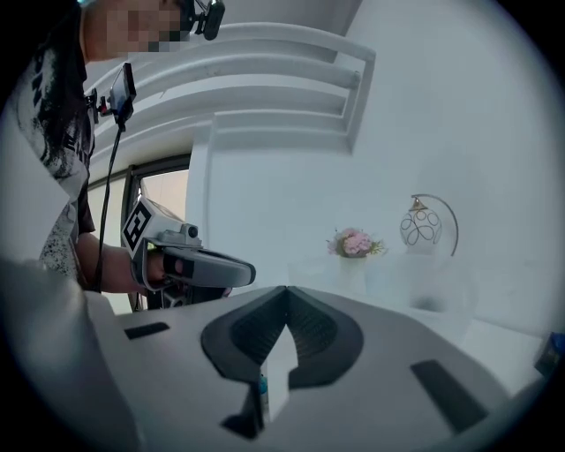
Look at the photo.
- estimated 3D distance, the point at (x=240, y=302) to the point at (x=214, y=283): 3 inches
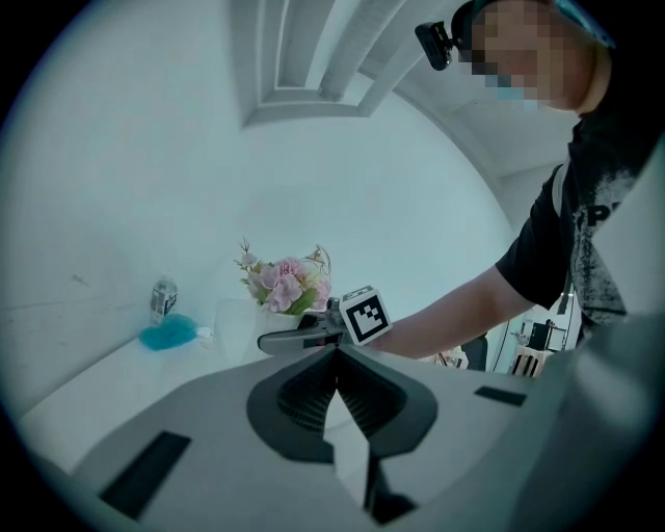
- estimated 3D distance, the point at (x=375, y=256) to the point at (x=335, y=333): 20 inches
